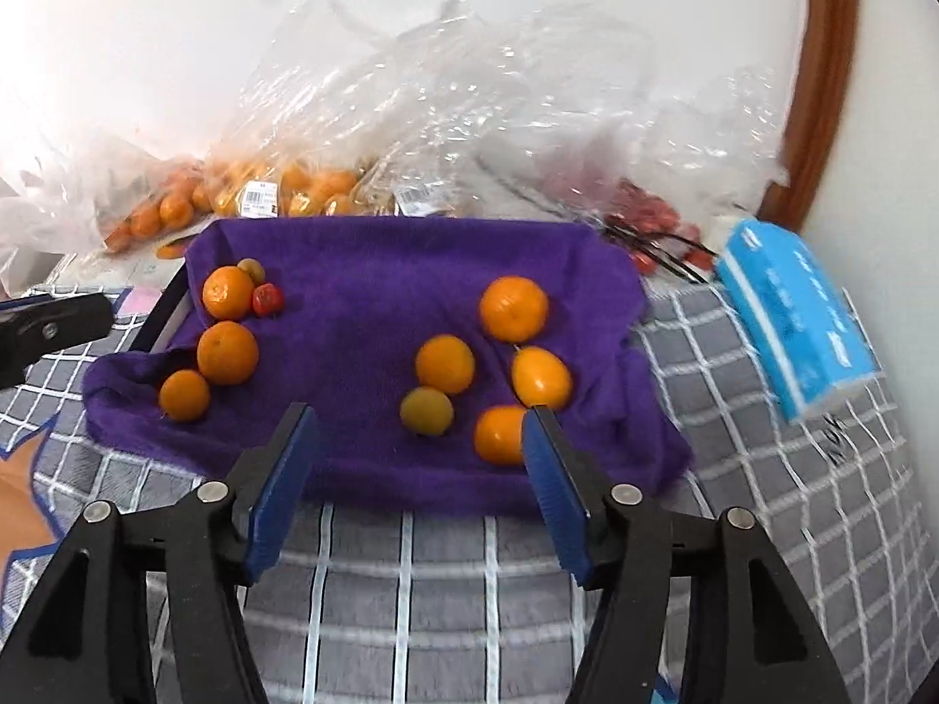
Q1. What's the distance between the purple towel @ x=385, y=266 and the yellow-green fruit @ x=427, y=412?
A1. About 14 centimeters, straight-line.

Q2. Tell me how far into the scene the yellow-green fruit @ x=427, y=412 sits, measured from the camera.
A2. The camera is 22 centimeters from the yellow-green fruit @ x=427, y=412.

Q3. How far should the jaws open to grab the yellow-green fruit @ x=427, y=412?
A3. Approximately 3 centimeters.

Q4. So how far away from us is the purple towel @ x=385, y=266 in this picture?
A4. I'd say 32 centimeters.

